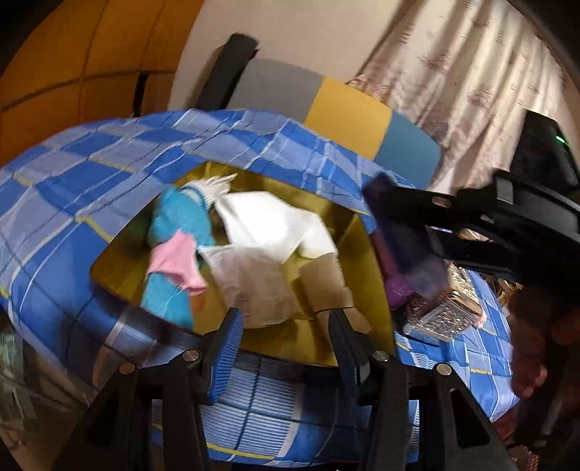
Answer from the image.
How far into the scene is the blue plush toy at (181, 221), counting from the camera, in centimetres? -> 19.8 centimetres or so.
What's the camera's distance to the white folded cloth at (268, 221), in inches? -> The depth is 11.5 inches.
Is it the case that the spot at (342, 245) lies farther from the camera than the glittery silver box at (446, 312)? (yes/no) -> yes
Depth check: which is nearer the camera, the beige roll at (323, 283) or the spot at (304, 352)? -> The closer one is the spot at (304, 352).
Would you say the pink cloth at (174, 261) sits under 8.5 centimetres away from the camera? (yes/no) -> no
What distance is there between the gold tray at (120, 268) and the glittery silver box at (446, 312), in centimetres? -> I'd say 37.7 centimetres.
